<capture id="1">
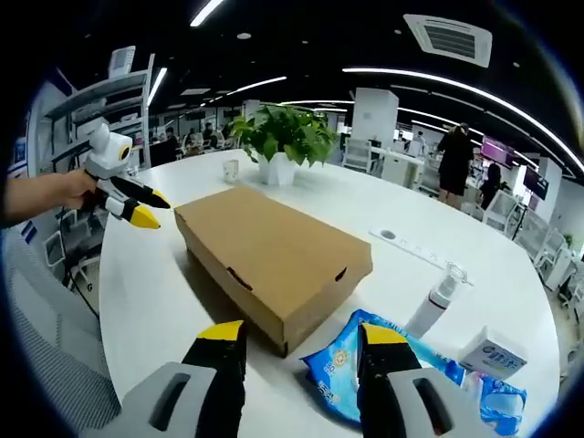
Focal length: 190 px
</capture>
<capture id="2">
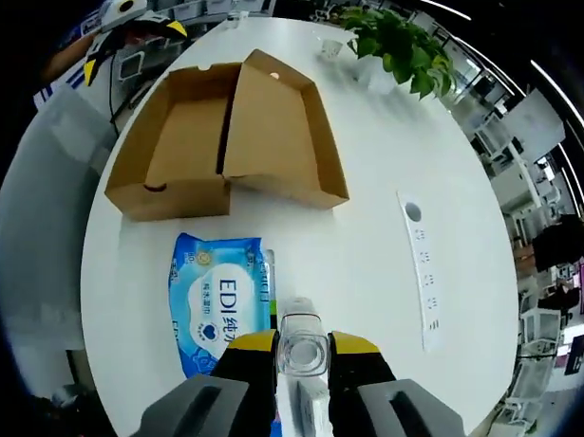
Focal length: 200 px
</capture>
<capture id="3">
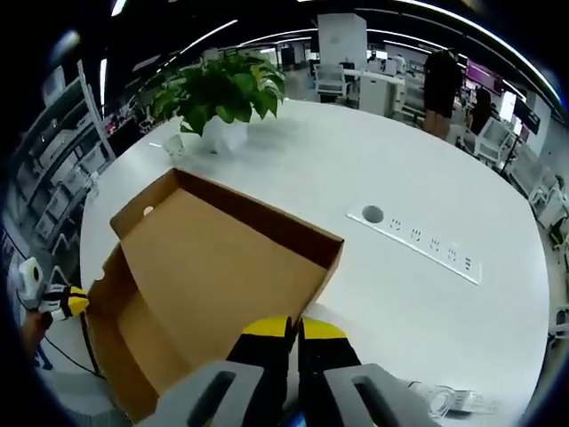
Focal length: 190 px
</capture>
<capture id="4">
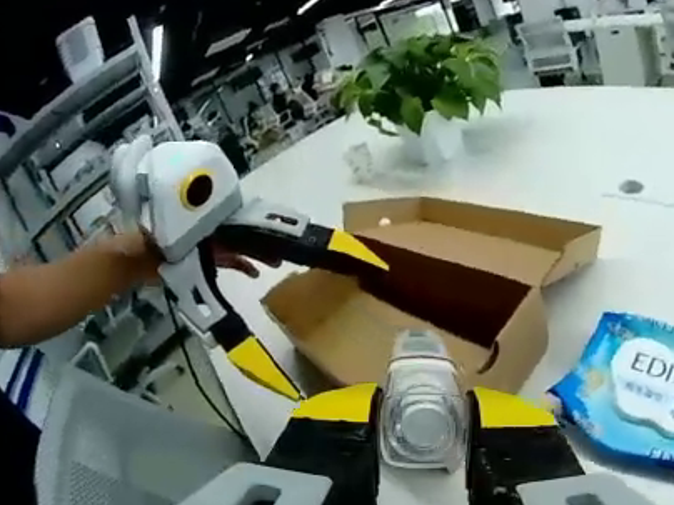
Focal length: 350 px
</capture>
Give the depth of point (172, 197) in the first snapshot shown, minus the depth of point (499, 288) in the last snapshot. 11.3 inches.
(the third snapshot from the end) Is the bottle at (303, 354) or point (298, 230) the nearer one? The bottle at (303, 354).
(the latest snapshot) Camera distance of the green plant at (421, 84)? 25.1 inches.
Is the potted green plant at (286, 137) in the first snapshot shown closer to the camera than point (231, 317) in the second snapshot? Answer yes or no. No.
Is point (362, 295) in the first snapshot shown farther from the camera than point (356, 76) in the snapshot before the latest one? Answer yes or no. No.
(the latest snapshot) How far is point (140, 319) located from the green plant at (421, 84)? 95.3 inches.
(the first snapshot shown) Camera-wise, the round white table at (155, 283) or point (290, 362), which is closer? Point (290, 362).
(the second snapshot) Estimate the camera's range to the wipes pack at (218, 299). 7.5 inches.
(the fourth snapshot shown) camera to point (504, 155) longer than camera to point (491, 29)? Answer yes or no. No.
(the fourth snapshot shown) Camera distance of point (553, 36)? 88.7 inches.
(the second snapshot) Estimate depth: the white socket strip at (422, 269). 11.3 inches.
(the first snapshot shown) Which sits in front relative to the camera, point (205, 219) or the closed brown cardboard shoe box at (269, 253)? The closed brown cardboard shoe box at (269, 253).
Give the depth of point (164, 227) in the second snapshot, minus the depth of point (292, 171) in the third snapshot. -6.7 inches.
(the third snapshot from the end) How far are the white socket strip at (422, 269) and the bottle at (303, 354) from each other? 11.7 inches.
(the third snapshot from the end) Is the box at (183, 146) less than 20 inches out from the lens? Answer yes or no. Yes.
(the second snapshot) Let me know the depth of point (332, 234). 11.0 inches.
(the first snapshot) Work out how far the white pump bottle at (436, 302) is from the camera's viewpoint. 6.4 inches.
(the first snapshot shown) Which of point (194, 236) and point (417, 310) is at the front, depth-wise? Point (417, 310).
